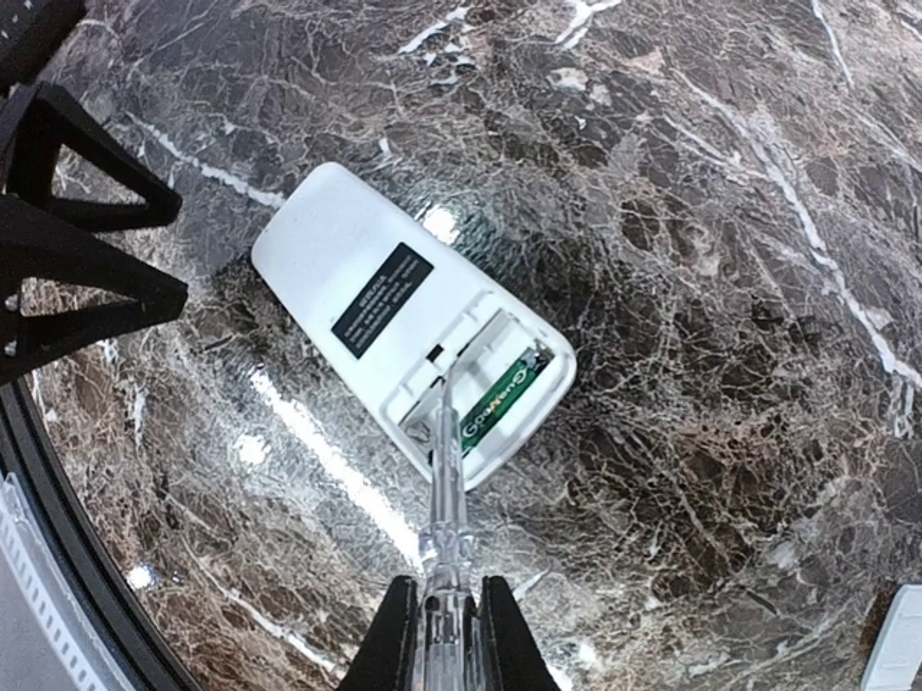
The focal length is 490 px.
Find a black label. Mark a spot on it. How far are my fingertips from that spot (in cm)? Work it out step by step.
Where the fingertips would meet: pixel (448, 597), depth ~ 9.4 cm
Black label: pixel (405, 269), depth ~ 15.0 cm
Ahead = object depth - fingertip depth = 15.0 - 9.4 = 5.6 cm
Right of the fingertips ~ -1.3 cm
Down from the fingertips ~ -7.6 cm
Total distance = sqrt(ahead**2 + right**2 + down**2) = sqrt(5.6**2 + (-1.3)**2 + (-7.6)**2) = 9.5 cm
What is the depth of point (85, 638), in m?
0.21
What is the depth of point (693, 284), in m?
0.16
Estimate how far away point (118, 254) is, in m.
0.13
